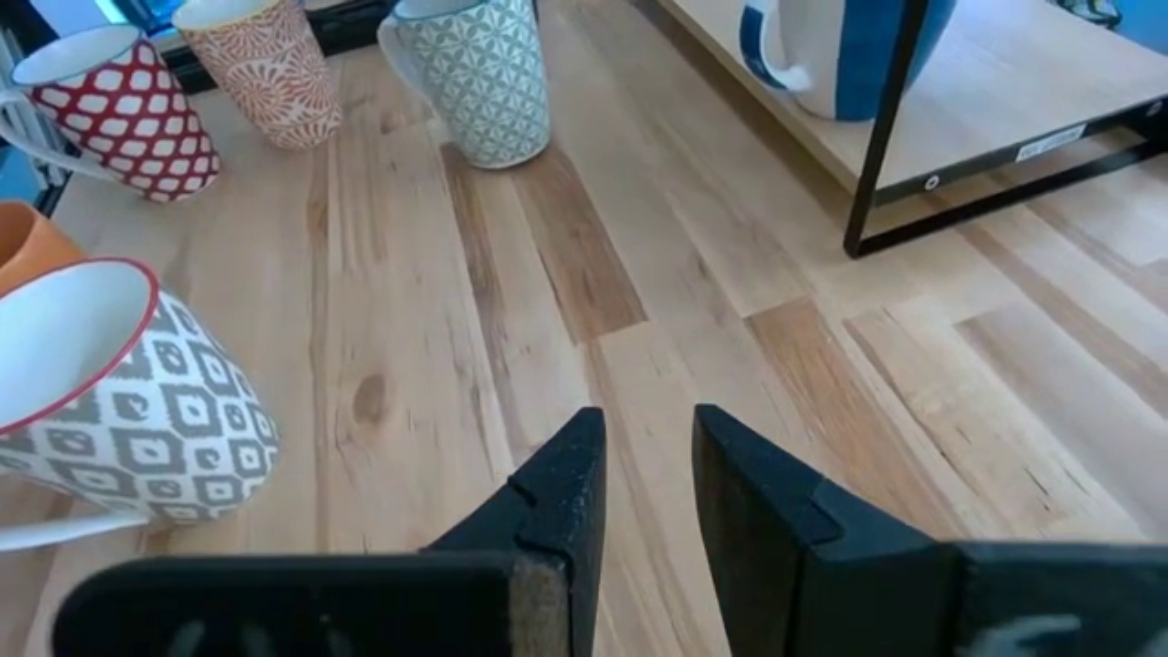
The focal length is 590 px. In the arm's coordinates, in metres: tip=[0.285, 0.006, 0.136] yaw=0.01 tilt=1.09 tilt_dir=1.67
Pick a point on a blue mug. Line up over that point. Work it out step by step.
Blue mug: at (836, 30)
Where the gripper would land: (688, 639)
Offset right in the picture ≈ 0.097 m
Offset up in the picture ≈ 0.232 m
Picture right, in the arm's axes = (cos(yaw), sin(yaw)) = (cos(0.01), sin(0.01)) = (1.000, 0.010)
Picture up, in the arm's axes = (-sin(yaw), cos(yaw)) = (-0.010, 1.000)
Move = offset right * picture right + offset up * picture up = 0.097 * (1.000, 0.010) + 0.232 * (-0.010, 1.000) = (0.095, 0.233) m
Goal = tip + move = (0.285, 0.006) + (0.095, 0.233) = (0.380, 0.239) m
Length of the move = sqrt(0.095^2 + 0.233^2) = 0.252 m
Already lined up (within 0.02 m)? 0.252 >= 0.02, so no
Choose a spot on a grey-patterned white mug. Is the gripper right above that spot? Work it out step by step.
Grey-patterned white mug: at (135, 422)
Where the gripper would land: (688, 639)
Offset right in the picture ≈ -0.193 m
Offset up in the picture ≈ 0.059 m
Picture right, in the arm's axes = (cos(yaw), sin(yaw)) = (cos(0.01), sin(0.01)) = (1.000, 0.010)
Picture up, in the arm's axes = (-sin(yaw), cos(yaw)) = (-0.010, 1.000)
Move = offset right * picture right + offset up * picture up = -0.193 * (1.000, 0.010) + 0.059 * (-0.010, 1.000) = (-0.194, 0.057) m
Goal = tip + move = (0.285, 0.006) + (-0.194, 0.057) = (0.091, 0.063) m
Length of the move = sqrt((-0.194)^2 + 0.057^2) = 0.202 m
Lined up (within 0.02 m)? 0.202 >= 0.02, so no
